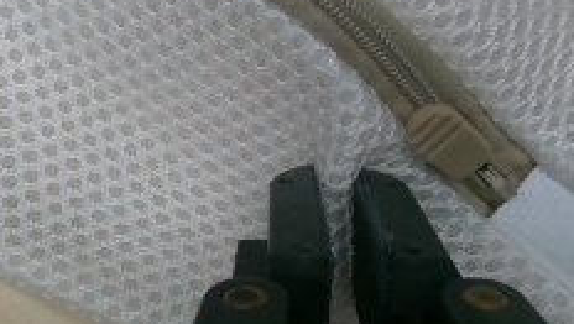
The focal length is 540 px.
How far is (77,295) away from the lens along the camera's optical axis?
10.3cm

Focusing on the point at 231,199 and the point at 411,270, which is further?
the point at 231,199

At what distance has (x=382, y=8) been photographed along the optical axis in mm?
99

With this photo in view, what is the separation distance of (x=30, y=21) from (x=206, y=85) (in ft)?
0.119

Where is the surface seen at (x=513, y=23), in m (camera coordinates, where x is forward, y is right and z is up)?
(0.099, 0.042, 0.025)

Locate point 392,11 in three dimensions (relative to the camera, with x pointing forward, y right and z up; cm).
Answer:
(9.9, 1.9, 2.7)

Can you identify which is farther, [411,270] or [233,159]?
[233,159]

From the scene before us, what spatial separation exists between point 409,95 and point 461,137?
1.2 centimetres

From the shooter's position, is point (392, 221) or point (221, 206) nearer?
point (392, 221)

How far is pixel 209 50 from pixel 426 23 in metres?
0.040

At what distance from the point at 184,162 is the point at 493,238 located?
61 millimetres

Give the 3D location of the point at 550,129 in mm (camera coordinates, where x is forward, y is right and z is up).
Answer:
(100, 49, 6)

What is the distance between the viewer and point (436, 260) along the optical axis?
7.4cm

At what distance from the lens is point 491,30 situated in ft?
0.326

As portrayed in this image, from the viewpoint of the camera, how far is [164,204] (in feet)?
0.346

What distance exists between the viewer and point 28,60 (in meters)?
0.105

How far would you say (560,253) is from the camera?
9.8 centimetres

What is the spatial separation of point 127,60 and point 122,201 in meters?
0.027

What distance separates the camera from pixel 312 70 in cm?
9.8

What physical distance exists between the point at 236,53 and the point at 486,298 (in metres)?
0.060

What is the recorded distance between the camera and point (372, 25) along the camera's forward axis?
0.324 ft
